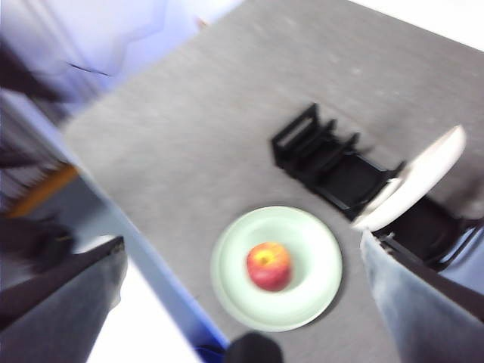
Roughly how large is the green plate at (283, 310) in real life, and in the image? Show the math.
Physical size ≈ 20.6 cm
Opposite edges: (212, 268), (341, 268)
Apparent size = 341 − 212 = 129 px
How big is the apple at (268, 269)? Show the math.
Physical size ≈ 7.1 cm
Opposite edges: (268, 242), (268, 290)
Apparent size = 290 − 242 = 48 px
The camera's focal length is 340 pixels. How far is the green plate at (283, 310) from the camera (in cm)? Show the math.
Distance from the camera = focal length × physical size / apparent size = 340 × 20.6 / 129 = 54.3 cm
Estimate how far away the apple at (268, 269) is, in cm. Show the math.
Distance from the camera = focal length × physical size / apparent size = 340 × 7.1 / 48 = 50.3 cm
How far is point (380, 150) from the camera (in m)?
0.651
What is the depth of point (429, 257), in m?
0.511
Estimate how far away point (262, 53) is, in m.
0.860
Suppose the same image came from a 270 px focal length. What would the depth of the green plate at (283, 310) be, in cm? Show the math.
Distance from the camera = focal length × physical size / apparent size = 270 × 20.6 / 129 = 43.1 cm
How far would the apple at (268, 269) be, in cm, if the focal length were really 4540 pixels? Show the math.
Distance from the camera = focal length × physical size / apparent size = 4540 × 7.1 / 48 = 671.5 cm
